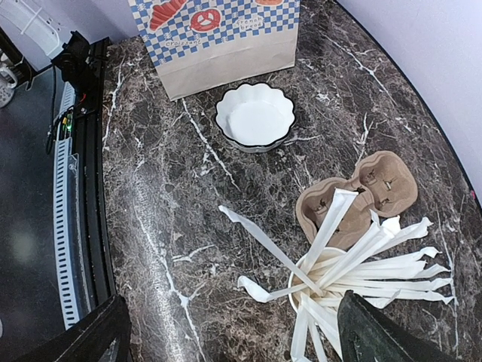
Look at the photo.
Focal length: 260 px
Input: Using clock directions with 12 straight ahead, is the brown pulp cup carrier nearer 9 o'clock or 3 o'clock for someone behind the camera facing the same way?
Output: 3 o'clock.
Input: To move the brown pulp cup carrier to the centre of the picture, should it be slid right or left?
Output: Left.
